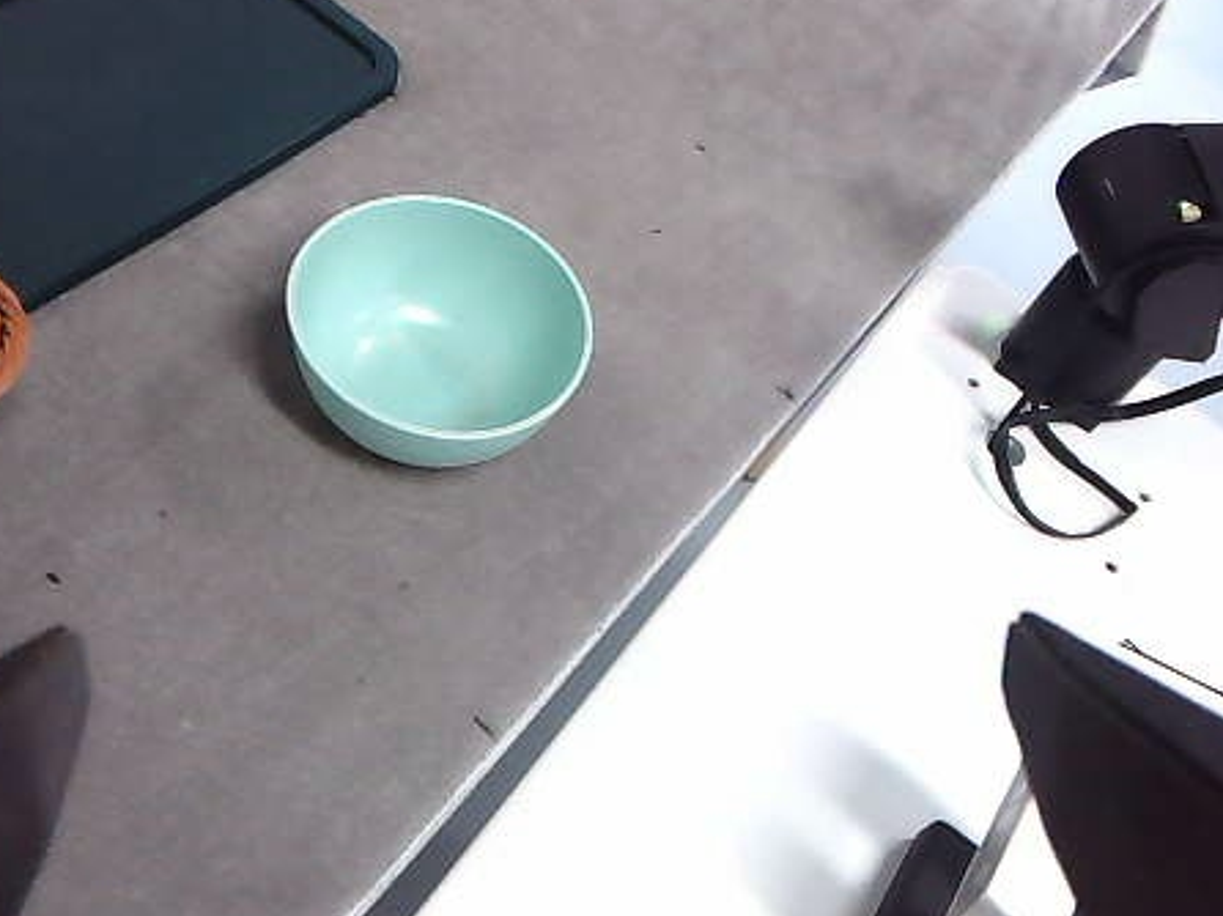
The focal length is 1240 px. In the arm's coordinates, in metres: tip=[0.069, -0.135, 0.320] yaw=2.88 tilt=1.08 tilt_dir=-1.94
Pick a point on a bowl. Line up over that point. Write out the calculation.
Bowl: pixel (440, 327)
Where the gripper would land: below the image
Gap right in the image ≈ 0.010 m
Gap up in the image ≈ 0.303 m
Image right, in the arm's axes = (cos(yaw), sin(yaw)) = (cos(2.88), sin(2.88)) = (-0.966, 0.259)
Image up, in the arm's axes = (-sin(yaw), cos(yaw)) = (-0.259, -0.966)
Move = gap right · image right + gap up · image up = 0.010 · (-0.966, 0.259) + 0.303 · (-0.259, -0.966) = (-0.088, -0.290) m
New position = tip + move = (0.069, -0.135) + (-0.088, -0.290) = (-0.019, -0.425) m
Distance to move = √((-0.088)² + (-0.290)²) = 0.303 m
Lined up before the move (within 0.02 m)? 0.303 ≥ 0.02, so no
